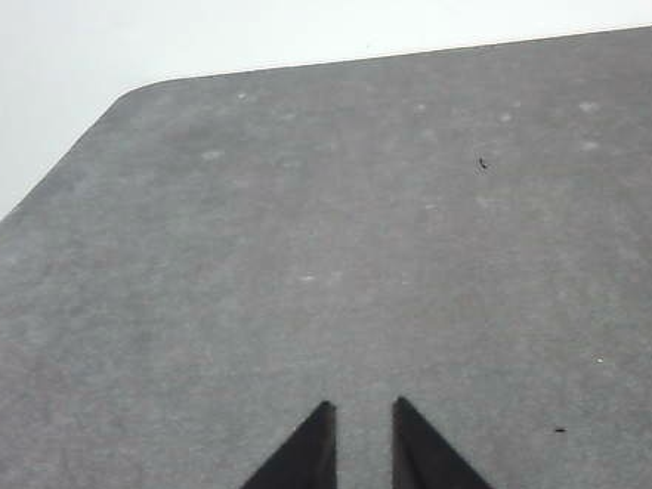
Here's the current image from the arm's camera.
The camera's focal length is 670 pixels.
Tell me how far into the scene point [609, 370] sits, measured from the camera. Roughly is fine. Reply in plain English. Answer: 282 millimeters or so.
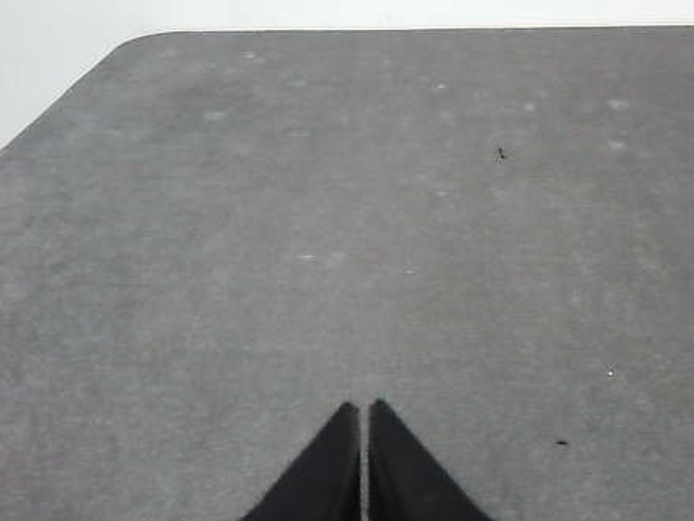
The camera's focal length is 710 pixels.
Tell me how far into the scene point [550, 347] sits, measured from the camera. Roughly is fine. Reply in plain English. Answer: 308 millimeters or so.
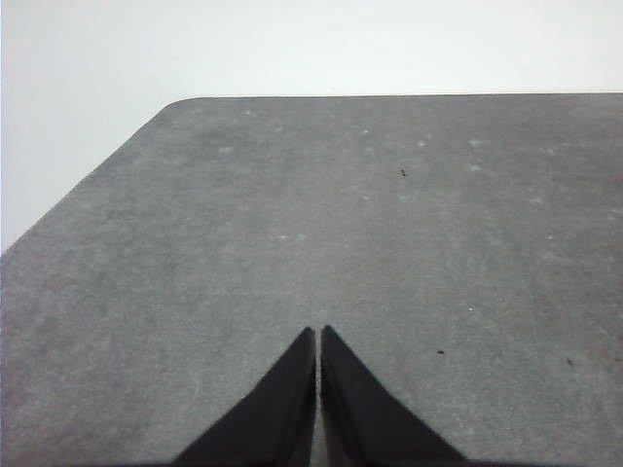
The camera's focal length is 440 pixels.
Tell me how far into the scene point [46, 85] sits, measured from the camera. Roughly is fine. Reply in plain English. Answer: 695 millimeters or so.
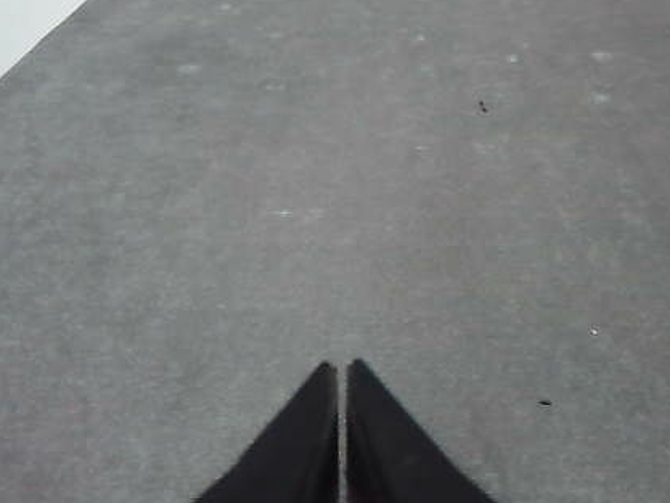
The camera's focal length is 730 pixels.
Tell me how far into the scene point [604, 296] sits, measured from the camera. Roughly is fine. Reply in plain English. Answer: 313 millimeters or so.
